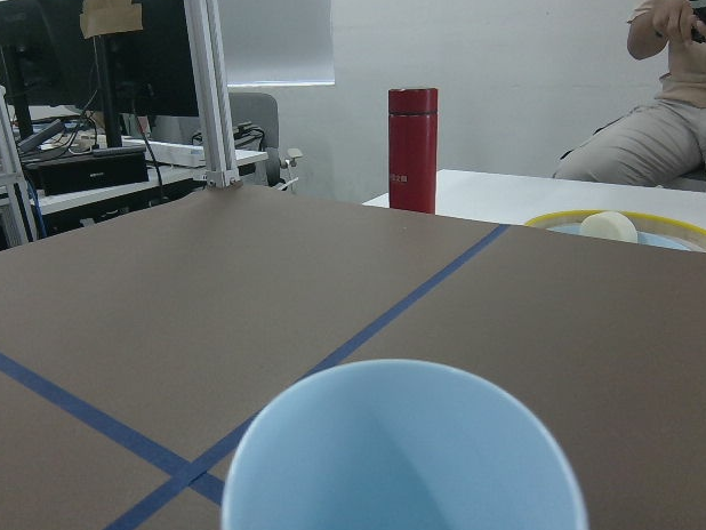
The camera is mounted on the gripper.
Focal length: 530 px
In this image, the depth of point (664, 195) is roughly 99.5 centimetres.
Between point (238, 511) and point (450, 51), the one more in the foreground is point (238, 511).
From where the picture was taken, point (516, 208) is about 95.0 centimetres away.
In the comparison between point (21, 407) and point (590, 266), the closer to the camera is point (21, 407).
Seen from the camera, point (697, 110) lies at a depth of 125.2 centimetres.
